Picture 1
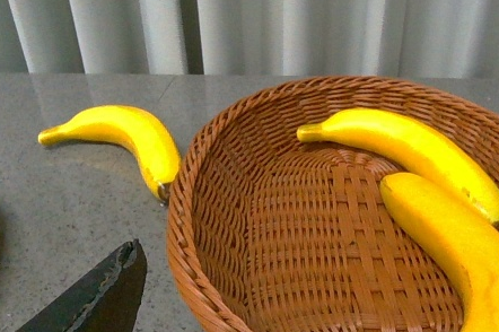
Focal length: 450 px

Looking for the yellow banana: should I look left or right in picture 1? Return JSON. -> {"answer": "right"}
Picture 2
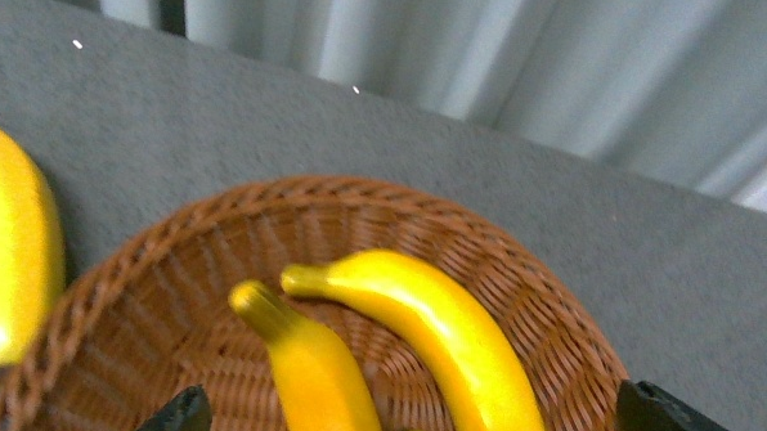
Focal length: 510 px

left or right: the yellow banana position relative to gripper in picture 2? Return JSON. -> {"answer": "left"}
